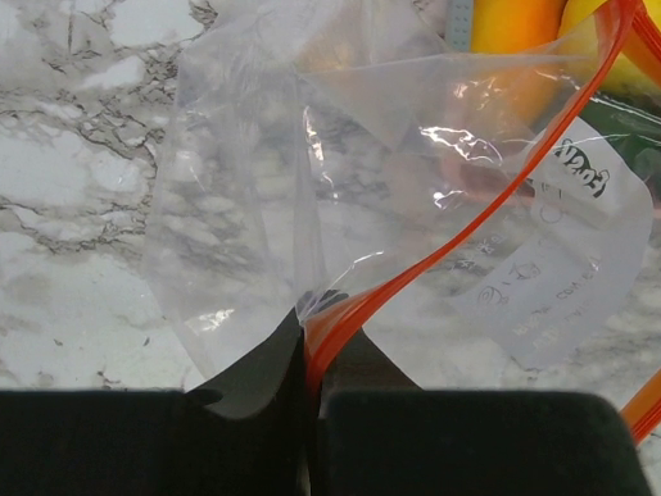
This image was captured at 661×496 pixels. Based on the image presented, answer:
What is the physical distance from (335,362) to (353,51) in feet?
0.902

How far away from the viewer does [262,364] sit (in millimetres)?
90

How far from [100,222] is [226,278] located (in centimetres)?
8.8

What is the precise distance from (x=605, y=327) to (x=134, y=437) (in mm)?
385

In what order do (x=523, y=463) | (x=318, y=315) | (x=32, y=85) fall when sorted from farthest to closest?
(x=32, y=85) > (x=318, y=315) > (x=523, y=463)

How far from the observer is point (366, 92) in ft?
1.037

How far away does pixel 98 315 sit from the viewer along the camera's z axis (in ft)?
1.079

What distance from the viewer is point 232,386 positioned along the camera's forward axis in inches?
3.17

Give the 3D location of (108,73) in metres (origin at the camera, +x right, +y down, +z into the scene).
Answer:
(-0.143, -0.113, 0.325)

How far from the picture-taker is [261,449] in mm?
48

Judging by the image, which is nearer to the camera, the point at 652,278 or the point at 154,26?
the point at 154,26

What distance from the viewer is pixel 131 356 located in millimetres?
331

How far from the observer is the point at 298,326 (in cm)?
11.2

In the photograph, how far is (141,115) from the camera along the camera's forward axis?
327 millimetres

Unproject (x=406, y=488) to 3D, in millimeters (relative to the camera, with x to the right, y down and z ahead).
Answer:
(4, 14, 30)

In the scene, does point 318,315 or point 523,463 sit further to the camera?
point 318,315

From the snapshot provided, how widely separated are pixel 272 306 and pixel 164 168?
0.114 meters

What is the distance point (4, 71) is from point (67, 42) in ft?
0.140

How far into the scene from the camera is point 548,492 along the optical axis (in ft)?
0.096

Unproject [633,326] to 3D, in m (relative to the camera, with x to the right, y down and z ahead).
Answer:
(0.218, 0.056, 0.354)

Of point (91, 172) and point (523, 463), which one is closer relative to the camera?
point (523, 463)

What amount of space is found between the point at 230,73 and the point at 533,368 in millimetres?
288

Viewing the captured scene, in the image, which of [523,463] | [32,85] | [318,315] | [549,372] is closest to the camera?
[523,463]
